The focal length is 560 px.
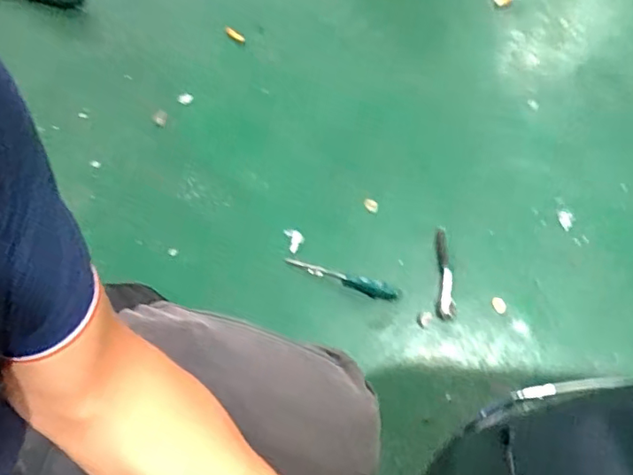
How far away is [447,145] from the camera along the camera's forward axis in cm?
102.6

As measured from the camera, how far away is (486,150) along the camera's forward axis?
3.341 ft

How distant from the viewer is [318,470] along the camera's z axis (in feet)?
1.661

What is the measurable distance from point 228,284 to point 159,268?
4.39 inches

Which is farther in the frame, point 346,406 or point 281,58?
point 281,58

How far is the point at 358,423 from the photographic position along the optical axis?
528 millimetres

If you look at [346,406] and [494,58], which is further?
[494,58]

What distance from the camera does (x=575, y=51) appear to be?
999mm

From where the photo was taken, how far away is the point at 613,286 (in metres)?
0.912

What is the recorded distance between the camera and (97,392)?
0.392 m

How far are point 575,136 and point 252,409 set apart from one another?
783 millimetres

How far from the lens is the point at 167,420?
0.422 metres

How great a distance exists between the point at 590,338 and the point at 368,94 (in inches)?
21.96

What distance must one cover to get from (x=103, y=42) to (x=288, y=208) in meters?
0.440

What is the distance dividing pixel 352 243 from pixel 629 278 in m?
0.455

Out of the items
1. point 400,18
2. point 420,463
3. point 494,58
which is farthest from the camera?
point 400,18

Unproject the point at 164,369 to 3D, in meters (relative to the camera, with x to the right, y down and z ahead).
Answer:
(-0.119, 0.103, 0.442)

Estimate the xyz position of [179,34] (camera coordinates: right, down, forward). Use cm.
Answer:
(-24.8, -36.8, 102.1)

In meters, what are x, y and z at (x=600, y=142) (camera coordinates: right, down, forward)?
(0.501, -0.168, 0.994)

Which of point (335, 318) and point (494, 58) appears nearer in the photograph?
point (335, 318)

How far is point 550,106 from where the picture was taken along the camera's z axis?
99.1cm

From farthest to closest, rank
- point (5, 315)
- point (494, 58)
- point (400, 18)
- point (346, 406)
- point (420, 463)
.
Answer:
1. point (400, 18)
2. point (494, 58)
3. point (420, 463)
4. point (346, 406)
5. point (5, 315)

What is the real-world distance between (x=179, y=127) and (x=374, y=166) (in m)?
0.333
